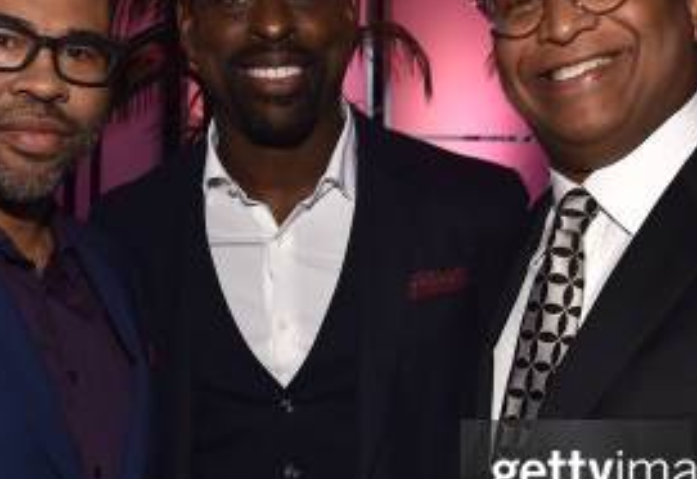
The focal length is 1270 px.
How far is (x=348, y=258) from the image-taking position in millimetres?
2300

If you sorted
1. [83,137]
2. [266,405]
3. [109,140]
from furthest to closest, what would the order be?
[109,140], [266,405], [83,137]

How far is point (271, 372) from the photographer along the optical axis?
223 cm

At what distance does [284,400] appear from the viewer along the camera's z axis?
2.19 metres

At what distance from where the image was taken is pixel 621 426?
1.52 meters

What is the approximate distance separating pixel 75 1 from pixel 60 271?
0.38 metres

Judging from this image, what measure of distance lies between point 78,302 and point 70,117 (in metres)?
0.26

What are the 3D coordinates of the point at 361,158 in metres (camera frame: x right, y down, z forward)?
(0.02, -0.15, 2.45)

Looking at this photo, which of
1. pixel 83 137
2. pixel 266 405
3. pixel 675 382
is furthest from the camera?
pixel 266 405

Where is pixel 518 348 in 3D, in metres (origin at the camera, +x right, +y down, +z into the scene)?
(0.23, 0.15, 1.74)

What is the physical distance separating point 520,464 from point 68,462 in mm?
573

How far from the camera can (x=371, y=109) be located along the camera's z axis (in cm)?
889

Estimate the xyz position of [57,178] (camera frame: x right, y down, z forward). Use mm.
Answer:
(-402, -83, 1751)

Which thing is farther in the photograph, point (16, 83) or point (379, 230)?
point (379, 230)

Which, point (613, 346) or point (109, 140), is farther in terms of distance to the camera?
point (109, 140)

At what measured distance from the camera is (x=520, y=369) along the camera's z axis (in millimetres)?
1714

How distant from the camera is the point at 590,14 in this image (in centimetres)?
181

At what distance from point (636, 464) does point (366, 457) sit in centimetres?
65

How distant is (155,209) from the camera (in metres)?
2.44

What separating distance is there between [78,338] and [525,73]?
2.47ft

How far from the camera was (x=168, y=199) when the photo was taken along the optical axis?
2445mm

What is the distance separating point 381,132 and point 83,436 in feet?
3.51
